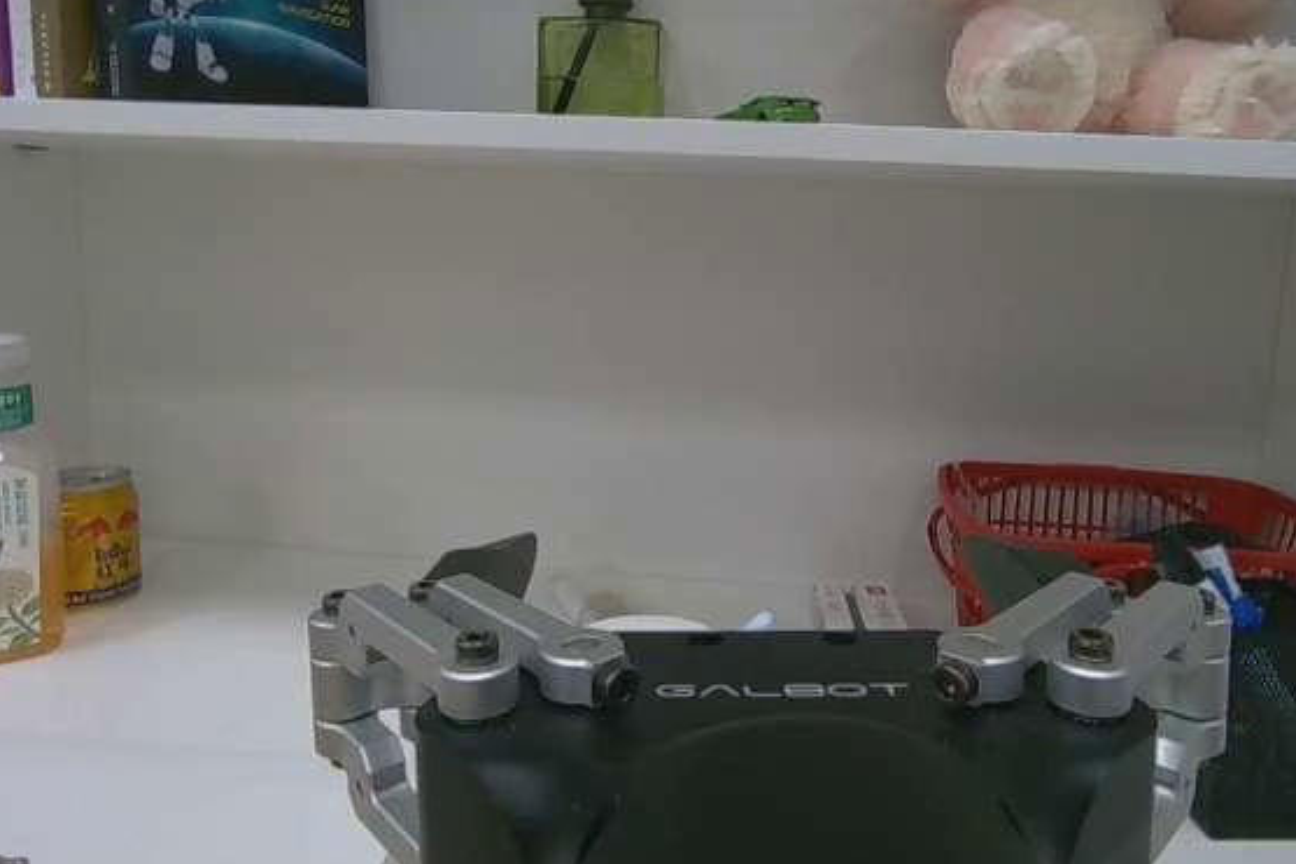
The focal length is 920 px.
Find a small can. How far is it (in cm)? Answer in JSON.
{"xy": [103, 534], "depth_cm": 64.4}
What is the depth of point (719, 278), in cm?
71.8
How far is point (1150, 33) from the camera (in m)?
0.551
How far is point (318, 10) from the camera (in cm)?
66.5
